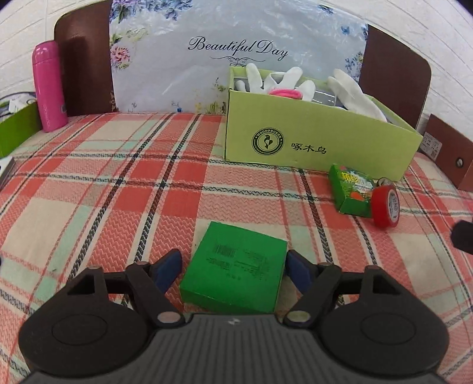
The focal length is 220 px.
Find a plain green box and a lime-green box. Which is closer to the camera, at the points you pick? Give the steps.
Plain green box: at (233, 273), depth: about 12.7 cm
Lime-green box: at (270, 130), depth: about 22.7 cm
Comparison: 12.7 < 22.7
Closer: plain green box
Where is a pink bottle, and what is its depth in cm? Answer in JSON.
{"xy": [55, 118], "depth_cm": 31.6}
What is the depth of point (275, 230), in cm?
18.6
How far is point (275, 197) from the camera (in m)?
0.22
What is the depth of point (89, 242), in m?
0.15
